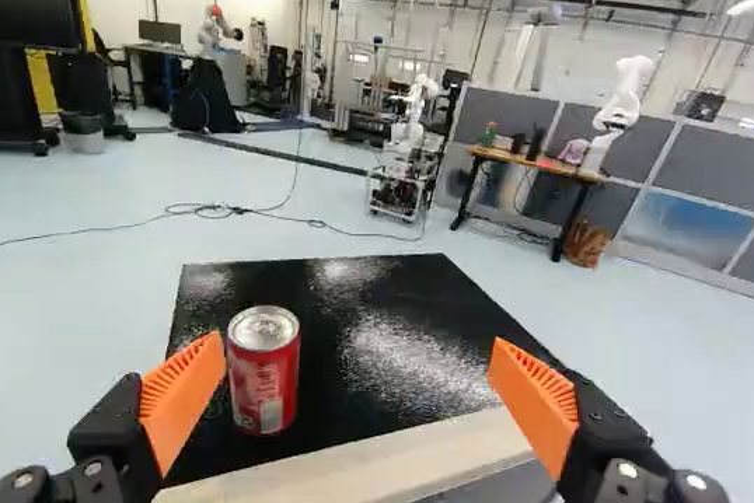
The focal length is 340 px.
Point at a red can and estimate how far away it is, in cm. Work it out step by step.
Pixel: (265, 371)
Edges: (262, 306), (262, 435)
Span in the image = 435 - 306 = 129 px
Physical span ~ 12.0 cm
Distance from the camera = focal length * physical span / span in the image = 340 * 12.0 / 129 = 31.6 cm
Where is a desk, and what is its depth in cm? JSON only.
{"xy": [530, 163], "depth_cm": 267.4}
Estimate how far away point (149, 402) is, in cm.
12.5
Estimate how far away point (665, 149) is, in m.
2.702
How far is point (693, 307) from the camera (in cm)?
247.9
